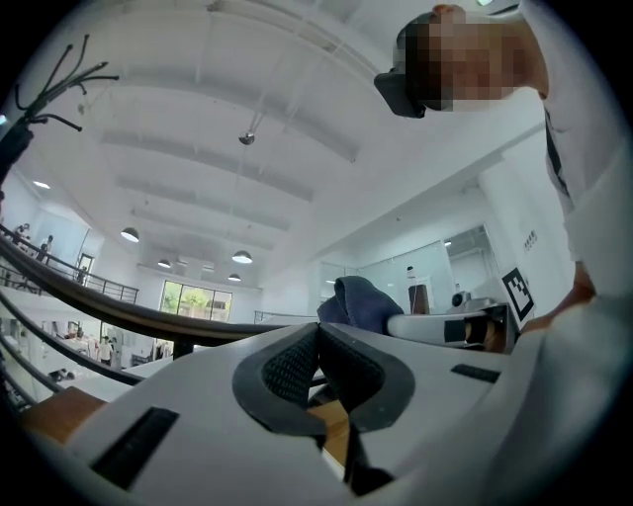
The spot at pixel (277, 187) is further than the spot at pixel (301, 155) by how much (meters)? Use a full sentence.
Taking the spot at pixel (301, 155) as the reference, the spot at pixel (277, 187) is farther away by 0.89 metres.
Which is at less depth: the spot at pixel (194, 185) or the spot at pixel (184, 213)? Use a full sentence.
Of the spot at pixel (184, 213) and the spot at pixel (194, 185), the one nearer the lens is the spot at pixel (194, 185).
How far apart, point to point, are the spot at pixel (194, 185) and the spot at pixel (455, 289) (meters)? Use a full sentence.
Between the spot at pixel (194, 185) and the spot at pixel (455, 289), the distance is 7.62 metres.
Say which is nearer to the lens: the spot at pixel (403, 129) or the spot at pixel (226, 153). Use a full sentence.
Between the spot at pixel (403, 129) and the spot at pixel (226, 153), the one closer to the camera is the spot at pixel (403, 129).
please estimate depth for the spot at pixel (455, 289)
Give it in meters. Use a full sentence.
Judging by eye, the spot at pixel (455, 289) is 2.86 metres from the camera.
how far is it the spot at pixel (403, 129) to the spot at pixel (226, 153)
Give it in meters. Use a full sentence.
Taking depth into account, the spot at pixel (403, 129) and the spot at pixel (226, 153) are 3.94 metres apart.
